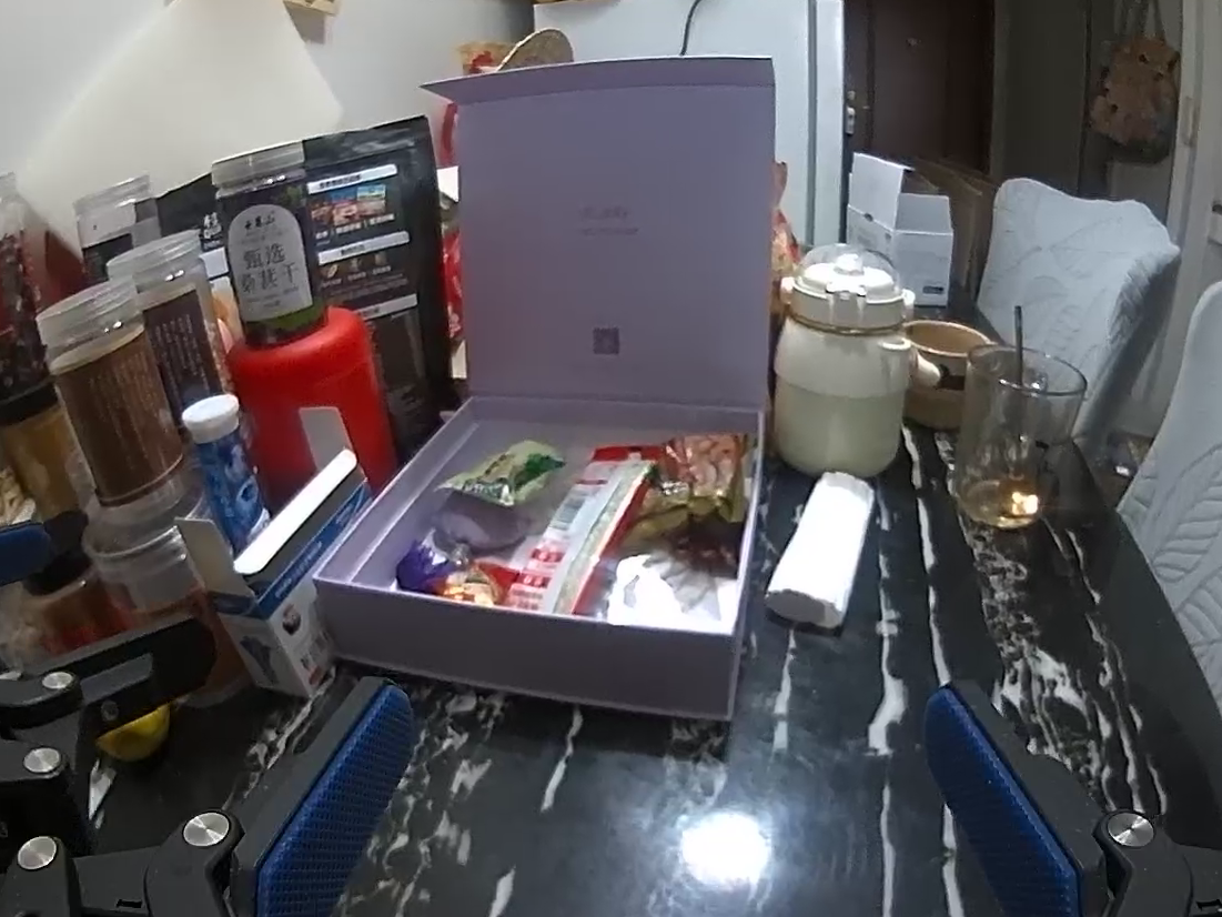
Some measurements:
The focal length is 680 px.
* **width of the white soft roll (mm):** 43
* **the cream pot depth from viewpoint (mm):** 438
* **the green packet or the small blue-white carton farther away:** green packet
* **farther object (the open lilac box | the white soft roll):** white soft roll
